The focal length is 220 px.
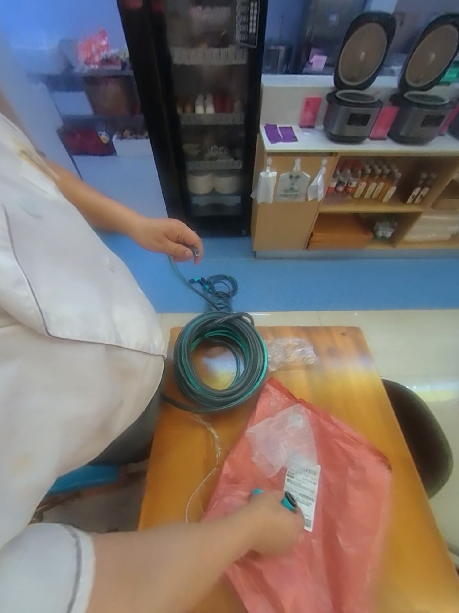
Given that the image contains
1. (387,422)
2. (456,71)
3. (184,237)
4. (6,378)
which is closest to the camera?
(6,378)

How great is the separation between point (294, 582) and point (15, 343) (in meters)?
0.669

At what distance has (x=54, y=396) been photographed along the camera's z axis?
7.49 inches

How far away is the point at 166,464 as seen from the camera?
596 mm

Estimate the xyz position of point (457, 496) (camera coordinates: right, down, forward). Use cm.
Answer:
(131.6, 108.7, 130.4)

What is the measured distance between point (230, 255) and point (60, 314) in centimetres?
187.8

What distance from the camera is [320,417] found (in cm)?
59.6

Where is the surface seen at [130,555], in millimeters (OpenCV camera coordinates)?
(-110, 276, 256)

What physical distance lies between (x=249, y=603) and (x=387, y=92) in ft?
8.103

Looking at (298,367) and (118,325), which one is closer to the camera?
(118,325)

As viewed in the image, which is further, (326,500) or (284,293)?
(284,293)

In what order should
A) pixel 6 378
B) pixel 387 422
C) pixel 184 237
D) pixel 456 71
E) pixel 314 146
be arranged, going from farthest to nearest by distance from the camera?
1. pixel 456 71
2. pixel 314 146
3. pixel 387 422
4. pixel 184 237
5. pixel 6 378

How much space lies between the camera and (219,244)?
2.015 m

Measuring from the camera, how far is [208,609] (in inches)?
18.21

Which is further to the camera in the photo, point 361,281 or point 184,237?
point 361,281

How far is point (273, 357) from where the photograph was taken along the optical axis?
0.737 metres

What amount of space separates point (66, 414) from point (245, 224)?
6.722ft

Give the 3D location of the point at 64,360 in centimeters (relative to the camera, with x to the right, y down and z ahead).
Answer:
(-14.5, 4.7, 19.9)

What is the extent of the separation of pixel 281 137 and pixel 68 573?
1915mm

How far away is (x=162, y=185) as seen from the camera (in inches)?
68.86

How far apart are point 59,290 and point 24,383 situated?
0.274 ft

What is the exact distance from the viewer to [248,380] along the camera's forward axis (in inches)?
24.57

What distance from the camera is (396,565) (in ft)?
1.729
